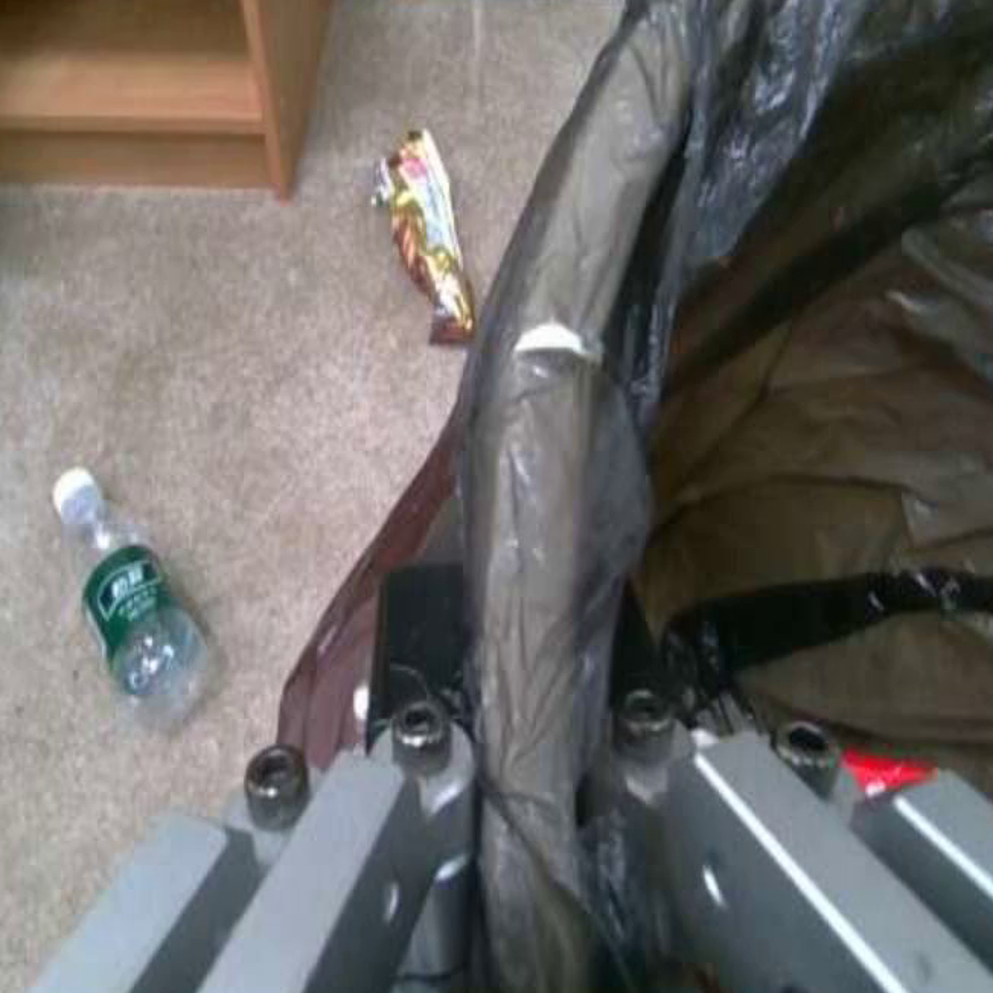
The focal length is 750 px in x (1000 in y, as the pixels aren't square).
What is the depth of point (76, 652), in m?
0.59
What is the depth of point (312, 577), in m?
0.59
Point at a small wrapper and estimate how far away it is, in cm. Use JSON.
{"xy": [413, 189], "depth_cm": 74.0}
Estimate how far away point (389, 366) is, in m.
0.68
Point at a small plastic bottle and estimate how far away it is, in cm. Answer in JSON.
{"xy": [150, 638], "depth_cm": 52.7}
